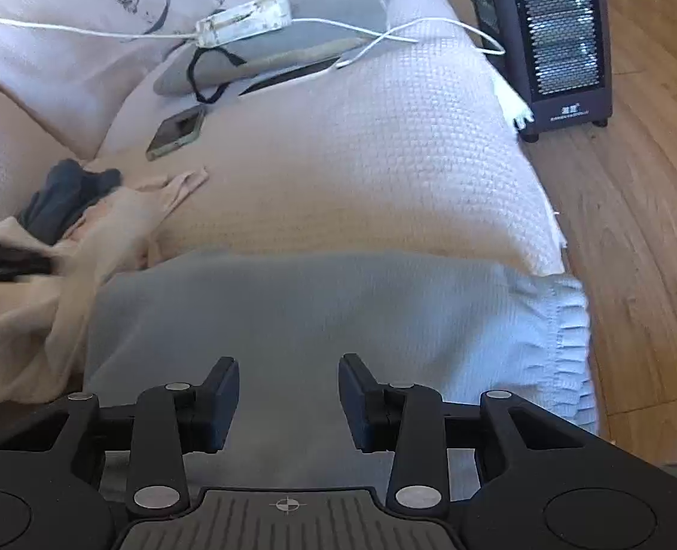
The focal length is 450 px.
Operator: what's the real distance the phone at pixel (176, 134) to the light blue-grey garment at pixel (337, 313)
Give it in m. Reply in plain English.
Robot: Between the phone at pixel (176, 134) and the light blue-grey garment at pixel (337, 313), the distance is 0.437 m.
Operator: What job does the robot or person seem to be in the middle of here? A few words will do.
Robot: Probably folding or sorting clothes
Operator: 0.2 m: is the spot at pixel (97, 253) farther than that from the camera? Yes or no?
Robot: Yes.
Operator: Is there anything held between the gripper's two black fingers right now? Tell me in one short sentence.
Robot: No, the fingers are open and nothing is held between them.
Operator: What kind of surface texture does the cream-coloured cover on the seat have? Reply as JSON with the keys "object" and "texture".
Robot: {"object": "cream seat cover", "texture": "small bumpy waffle-like weave"}
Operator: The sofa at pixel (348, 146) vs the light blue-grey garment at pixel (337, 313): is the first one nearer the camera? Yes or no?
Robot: No.
